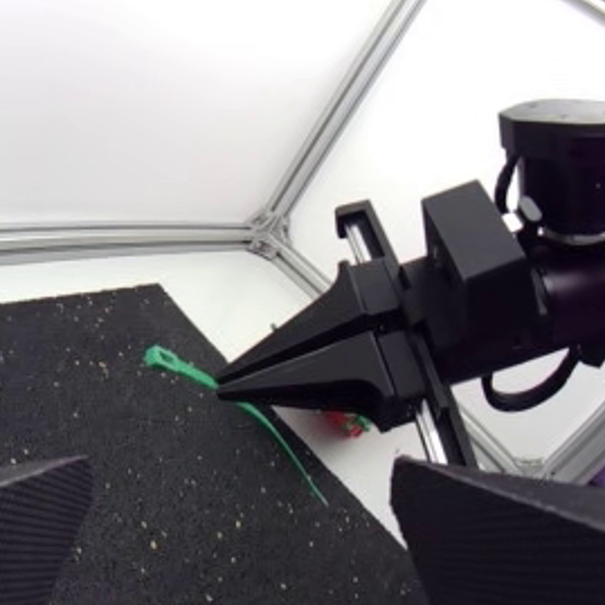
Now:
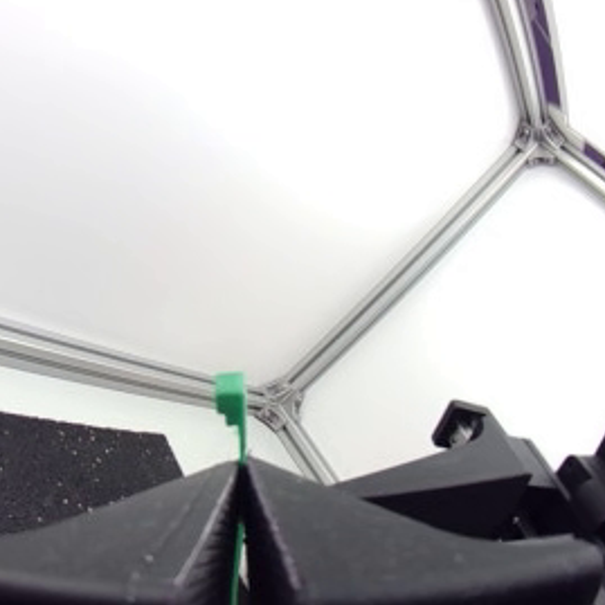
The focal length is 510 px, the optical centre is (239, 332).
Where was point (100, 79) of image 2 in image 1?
out of view
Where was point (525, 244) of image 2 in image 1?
[466, 32]
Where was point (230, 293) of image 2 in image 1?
[186, 139]
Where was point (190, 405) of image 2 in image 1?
[181, 252]
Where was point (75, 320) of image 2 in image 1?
[48, 205]
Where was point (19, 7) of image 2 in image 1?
out of view
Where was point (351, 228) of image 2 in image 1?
[287, 51]
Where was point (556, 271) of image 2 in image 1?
[503, 52]
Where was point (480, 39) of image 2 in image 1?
out of view
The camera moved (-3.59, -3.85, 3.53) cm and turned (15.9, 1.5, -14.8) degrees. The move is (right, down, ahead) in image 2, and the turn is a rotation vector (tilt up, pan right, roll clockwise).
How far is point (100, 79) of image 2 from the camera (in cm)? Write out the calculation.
Same point in image 1: out of view, so can't triangulate
Depth ≈ 41.4 cm
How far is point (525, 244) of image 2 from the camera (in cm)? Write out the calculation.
Same point in image 1: (466, 32)
Lens distortion: too large to triangulate
Depth ≈ 79.6 cm
